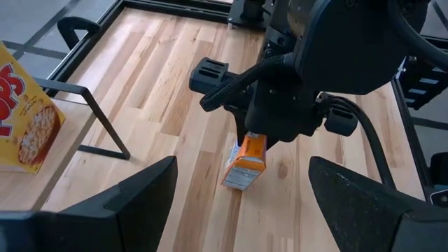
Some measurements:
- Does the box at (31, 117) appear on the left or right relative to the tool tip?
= left
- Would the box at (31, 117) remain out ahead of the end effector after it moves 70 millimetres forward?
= yes
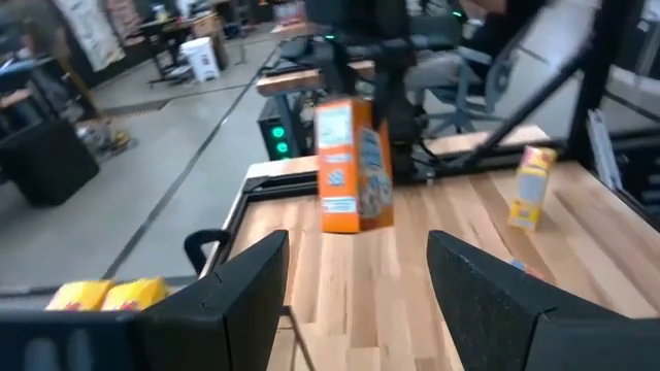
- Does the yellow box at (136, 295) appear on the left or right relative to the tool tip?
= left
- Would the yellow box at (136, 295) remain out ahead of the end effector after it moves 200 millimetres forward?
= no
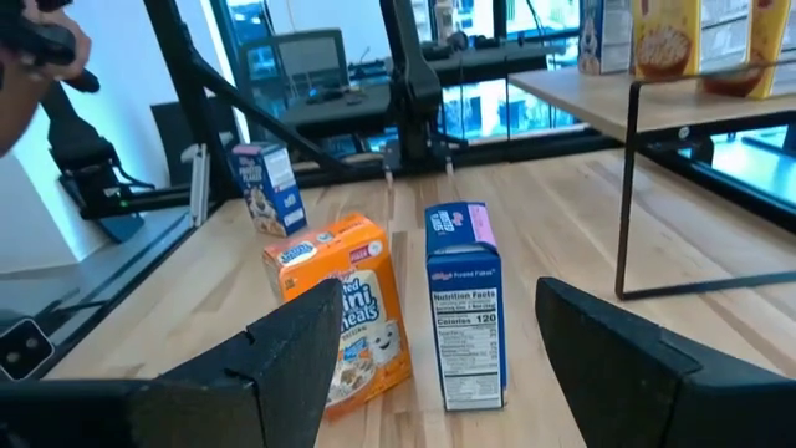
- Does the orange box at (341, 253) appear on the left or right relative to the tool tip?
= left
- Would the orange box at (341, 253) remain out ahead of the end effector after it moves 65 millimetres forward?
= yes
